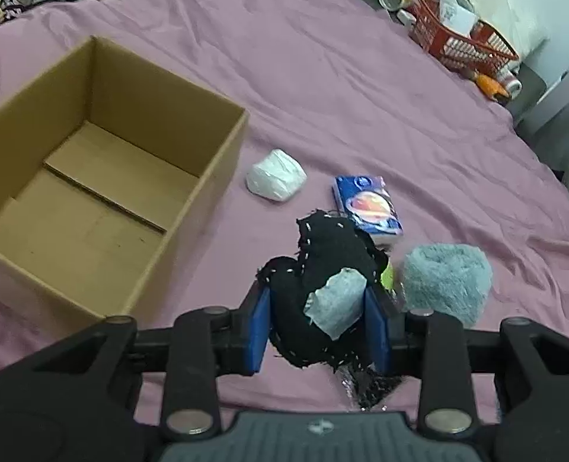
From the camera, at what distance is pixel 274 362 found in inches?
12.30

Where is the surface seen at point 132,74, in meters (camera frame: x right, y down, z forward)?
(-0.124, -0.122, 0.323)

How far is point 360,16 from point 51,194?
55.1 cm

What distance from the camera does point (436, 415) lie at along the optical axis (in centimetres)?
6.3

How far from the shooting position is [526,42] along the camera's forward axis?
86.2cm

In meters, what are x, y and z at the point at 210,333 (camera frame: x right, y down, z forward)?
(-0.016, 0.023, 0.095)

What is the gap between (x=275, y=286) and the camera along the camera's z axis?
0.135m

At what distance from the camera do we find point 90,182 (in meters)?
0.337

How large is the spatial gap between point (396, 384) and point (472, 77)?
0.624m

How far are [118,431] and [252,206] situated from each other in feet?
1.097

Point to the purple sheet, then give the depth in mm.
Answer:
(325, 88), 519 mm

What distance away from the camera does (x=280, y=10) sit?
0.578m

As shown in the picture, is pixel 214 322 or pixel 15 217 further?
pixel 15 217

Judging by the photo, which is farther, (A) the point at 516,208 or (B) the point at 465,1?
(B) the point at 465,1

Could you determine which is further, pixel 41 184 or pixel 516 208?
pixel 516 208

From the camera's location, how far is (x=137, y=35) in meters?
0.447

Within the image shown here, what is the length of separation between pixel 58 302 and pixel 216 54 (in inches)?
14.64

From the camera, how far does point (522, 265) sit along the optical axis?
44.8cm
